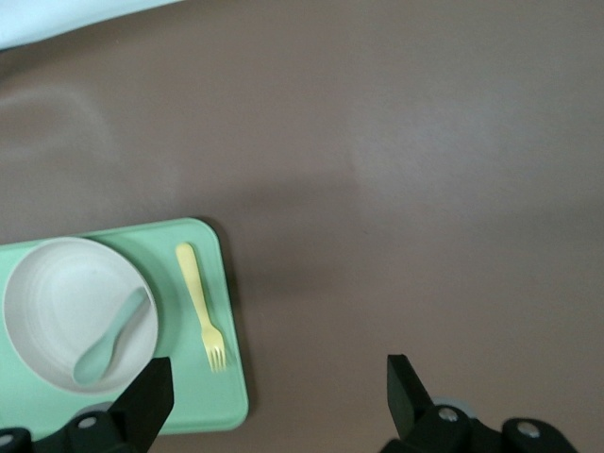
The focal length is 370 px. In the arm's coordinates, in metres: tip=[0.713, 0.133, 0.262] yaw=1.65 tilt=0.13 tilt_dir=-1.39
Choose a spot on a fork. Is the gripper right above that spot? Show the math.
Fork: at (212, 340)
Going straight down, the gripper lands at: (322, 251)
Offset right in the picture: about -0.132 m
Offset up in the picture: about -0.111 m
Picture right, in the arm's axes = (cos(yaw), sin(yaw)) = (cos(1.65), sin(1.65)) = (-0.079, 0.997)
Picture up, in the arm's axes = (-sin(yaw), cos(yaw)) = (-0.997, -0.079)
Move = offset right * picture right + offset up * picture up = -0.132 * (-0.079, 0.997) + (-0.111) * (-0.997, -0.079) = (0.121, -0.123) m
New position = tip + move = (0.713, 0.133) + (0.121, -0.123) = (0.834, 0.010) m
Length of the move = sqrt(0.121^2 + (-0.123)^2) = 0.173 m
Lined up (within 0.02 m)? 0.173 >= 0.02, so no
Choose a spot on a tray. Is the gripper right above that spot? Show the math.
Tray: at (210, 400)
Going straight down, the gripper lands at: (322, 251)
Offset right in the picture: about -0.140 m
Offset up in the picture: about -0.193 m
Picture right, in the arm's axes = (cos(yaw), sin(yaw)) = (cos(1.65), sin(1.65)) = (-0.079, 0.997)
Picture up, in the arm's axes = (-sin(yaw), cos(yaw)) = (-0.997, -0.079)
Move = offset right * picture right + offset up * picture up = -0.140 * (-0.079, 0.997) + (-0.193) * (-0.997, -0.079) = (0.203, -0.124) m
New position = tip + move = (0.713, 0.133) + (0.203, -0.124) = (0.916, 0.009) m
Length of the move = sqrt(0.203^2 + (-0.124)^2) = 0.238 m
Lined up (within 0.02 m)? 0.238 >= 0.02, so no
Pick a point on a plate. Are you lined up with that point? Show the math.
Plate: at (66, 292)
Going straight down, the gripper lands at: (322, 251)
Offset right in the picture: about -0.320 m
Offset up in the picture: about -0.056 m
Picture right, in the arm's axes = (cos(yaw), sin(yaw)) = (cos(1.65), sin(1.65)) = (-0.079, 0.997)
Picture up, in the arm's axes = (-sin(yaw), cos(yaw)) = (-0.997, -0.079)
Move = offset right * picture right + offset up * picture up = -0.320 * (-0.079, 0.997) + (-0.056) * (-0.997, -0.079) = (0.081, -0.315) m
New position = tip + move = (0.713, 0.133) + (0.081, -0.315) = (0.794, -0.182) m
Length of the move = sqrt(0.081^2 + (-0.315)^2) = 0.325 m
Lined up (within 0.02 m)? 0.325 >= 0.02, so no
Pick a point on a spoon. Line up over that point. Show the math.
Spoon: at (92, 362)
Going straight down, the gripper lands at: (322, 251)
Offset right in the picture: about -0.294 m
Offset up in the picture: about -0.149 m
Picture right, in the arm's axes = (cos(yaw), sin(yaw)) = (cos(1.65), sin(1.65)) = (-0.079, 0.997)
Picture up, in the arm's axes = (-sin(yaw), cos(yaw)) = (-0.997, -0.079)
Move = offset right * picture right + offset up * picture up = -0.294 * (-0.079, 0.997) + (-0.149) * (-0.997, -0.079) = (0.172, -0.281) m
New position = tip + move = (0.713, 0.133) + (0.172, -0.281) = (0.885, -0.148) m
Length of the move = sqrt(0.172^2 + (-0.281)^2) = 0.329 m
Lined up before the move (within 0.02 m)? 0.329 >= 0.02, so no
